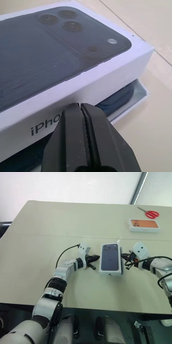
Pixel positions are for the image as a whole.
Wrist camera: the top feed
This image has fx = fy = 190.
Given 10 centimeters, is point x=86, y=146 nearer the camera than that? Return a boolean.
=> true
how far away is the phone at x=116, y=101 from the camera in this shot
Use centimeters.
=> roughly 13.7 centimeters
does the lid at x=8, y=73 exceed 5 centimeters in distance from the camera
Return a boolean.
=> true
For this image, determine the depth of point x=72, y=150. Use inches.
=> roughly 2.4 inches
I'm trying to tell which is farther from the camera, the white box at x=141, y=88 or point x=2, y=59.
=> the white box at x=141, y=88
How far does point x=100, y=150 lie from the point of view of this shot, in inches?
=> roughly 2.4 inches
